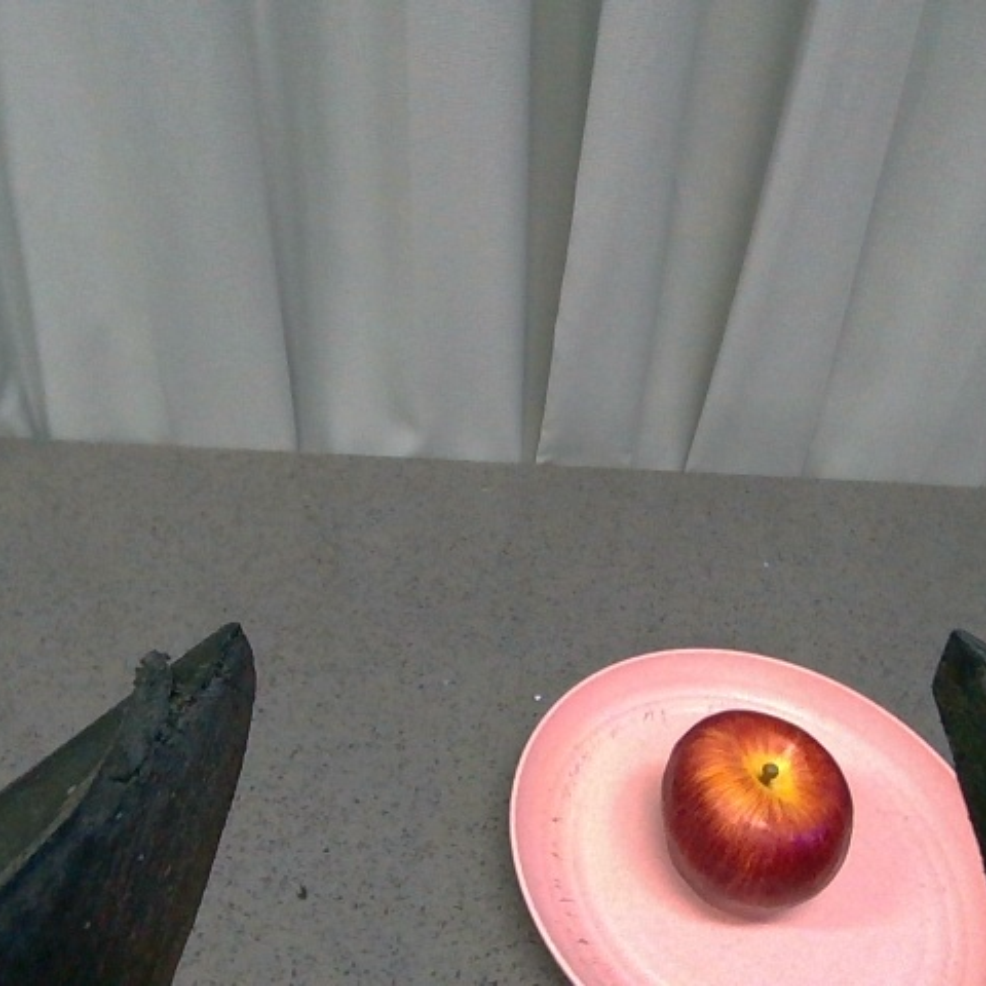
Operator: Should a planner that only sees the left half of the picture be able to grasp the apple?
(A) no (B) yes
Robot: (A) no
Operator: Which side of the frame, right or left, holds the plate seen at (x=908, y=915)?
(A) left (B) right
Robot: (B) right
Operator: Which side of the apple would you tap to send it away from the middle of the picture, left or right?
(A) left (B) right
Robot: (A) left
